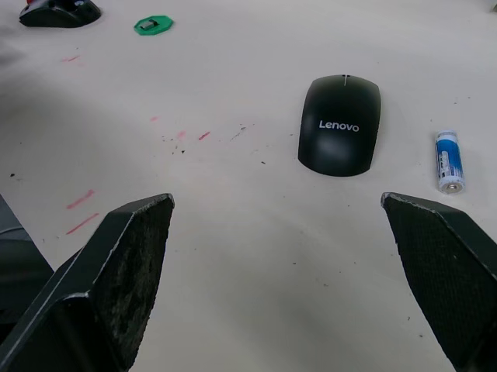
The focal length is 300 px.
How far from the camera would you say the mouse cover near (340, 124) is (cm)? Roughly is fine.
20 cm
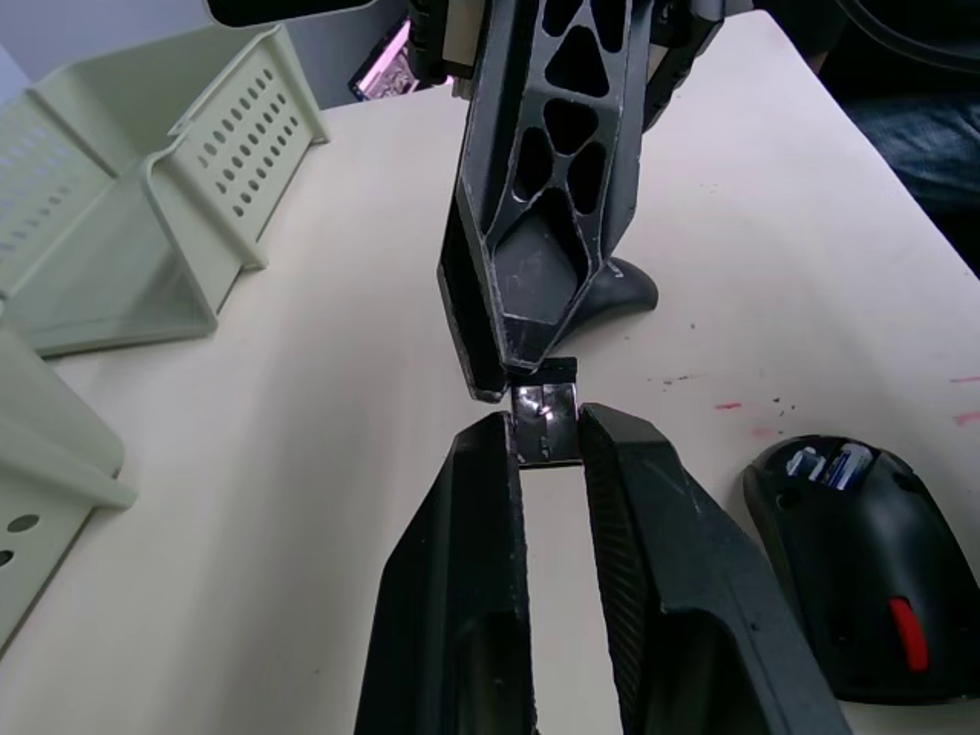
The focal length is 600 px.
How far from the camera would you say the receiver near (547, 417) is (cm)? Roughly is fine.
10 cm
